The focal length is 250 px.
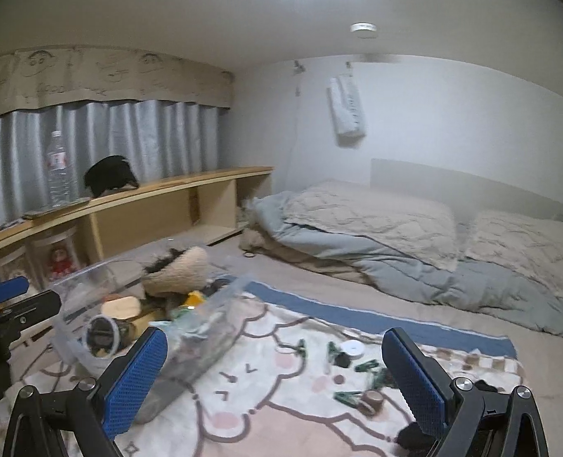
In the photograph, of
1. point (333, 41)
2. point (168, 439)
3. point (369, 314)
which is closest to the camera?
point (168, 439)

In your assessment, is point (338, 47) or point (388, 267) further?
point (338, 47)

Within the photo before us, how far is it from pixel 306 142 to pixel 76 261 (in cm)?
119.0

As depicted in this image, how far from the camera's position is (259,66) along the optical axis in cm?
130.6

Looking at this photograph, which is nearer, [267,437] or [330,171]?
[267,437]

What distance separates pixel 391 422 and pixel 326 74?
1.423 m

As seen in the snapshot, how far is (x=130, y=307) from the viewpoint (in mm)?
436

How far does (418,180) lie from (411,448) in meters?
1.126

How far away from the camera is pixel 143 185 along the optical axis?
799 millimetres

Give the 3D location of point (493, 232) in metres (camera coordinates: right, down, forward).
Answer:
(0.772, -0.012, 0.693)

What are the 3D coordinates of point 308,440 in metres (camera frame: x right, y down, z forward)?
(0.045, 0.330, 0.297)

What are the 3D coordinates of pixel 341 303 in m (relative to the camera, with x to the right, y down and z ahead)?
(0.177, 0.219, 0.713)

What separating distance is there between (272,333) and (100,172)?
0.708m

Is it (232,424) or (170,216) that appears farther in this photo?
(170,216)

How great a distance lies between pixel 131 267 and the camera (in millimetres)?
488

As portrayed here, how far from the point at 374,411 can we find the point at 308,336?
24.9 cm

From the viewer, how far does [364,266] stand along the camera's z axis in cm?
82.0

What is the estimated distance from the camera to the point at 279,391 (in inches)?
15.98

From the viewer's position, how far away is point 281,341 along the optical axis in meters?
0.545

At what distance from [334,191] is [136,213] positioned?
0.849m

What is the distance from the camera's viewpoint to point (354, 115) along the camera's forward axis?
107.0 cm

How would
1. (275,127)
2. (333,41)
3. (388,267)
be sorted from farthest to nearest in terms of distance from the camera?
(275,127) > (333,41) > (388,267)

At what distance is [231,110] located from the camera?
4.815 feet
